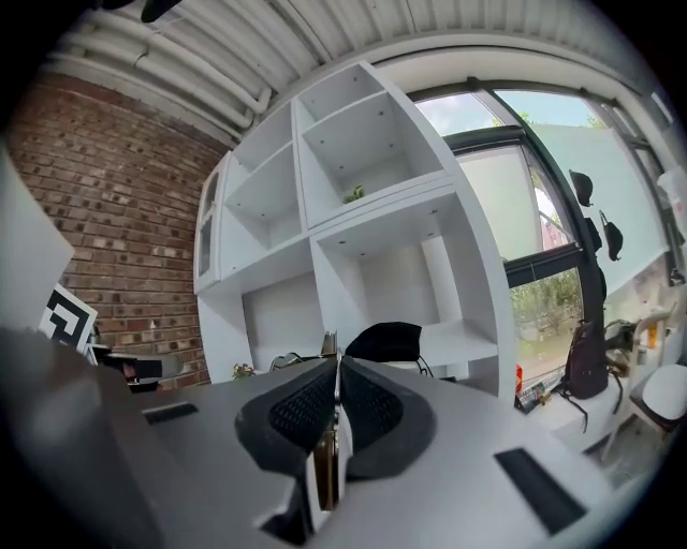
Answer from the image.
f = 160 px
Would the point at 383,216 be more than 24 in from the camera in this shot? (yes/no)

no

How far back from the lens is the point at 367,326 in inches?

17.2 in

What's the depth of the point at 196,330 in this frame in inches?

25.3 in

